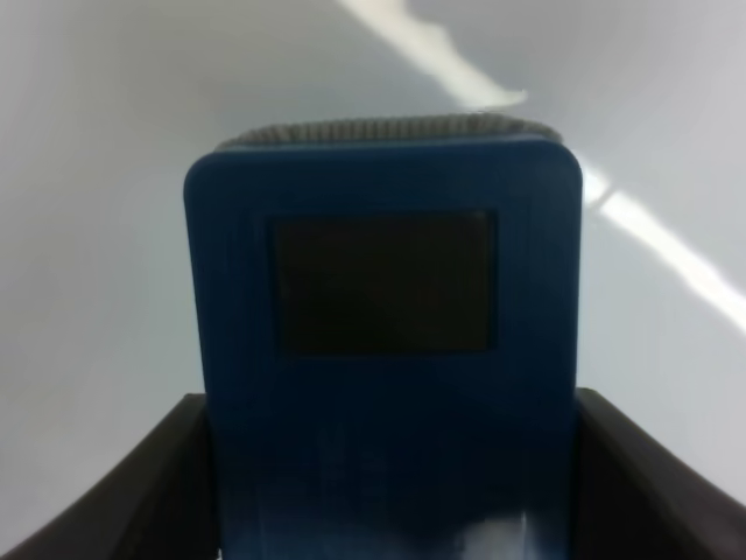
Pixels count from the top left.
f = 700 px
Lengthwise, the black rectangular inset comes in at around 29 mm.
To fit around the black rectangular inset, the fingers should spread 19 mm.
